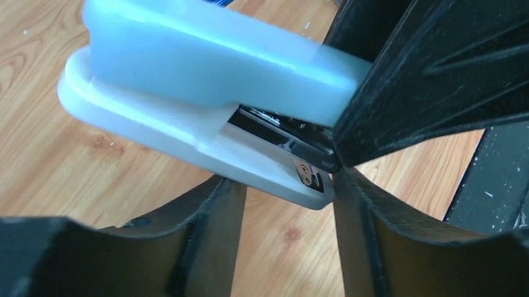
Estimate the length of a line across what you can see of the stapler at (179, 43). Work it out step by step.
Real size ≈ 7.1 cm
Edges: (83, 7), (345, 106)
Size in the image = √((345 - 83)² + (106 - 7)²) = 280 px
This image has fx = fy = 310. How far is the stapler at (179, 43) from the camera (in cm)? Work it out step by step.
Depth = focal length · real size / size in the image = 310 · 7.1 / 280 = 7.9 cm
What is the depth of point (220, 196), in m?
0.093
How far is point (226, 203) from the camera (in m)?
0.097
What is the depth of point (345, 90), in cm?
9.1
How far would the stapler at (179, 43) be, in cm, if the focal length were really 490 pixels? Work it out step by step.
Depth = focal length · real size / size in the image = 490 · 7.1 / 280 = 12.4 cm
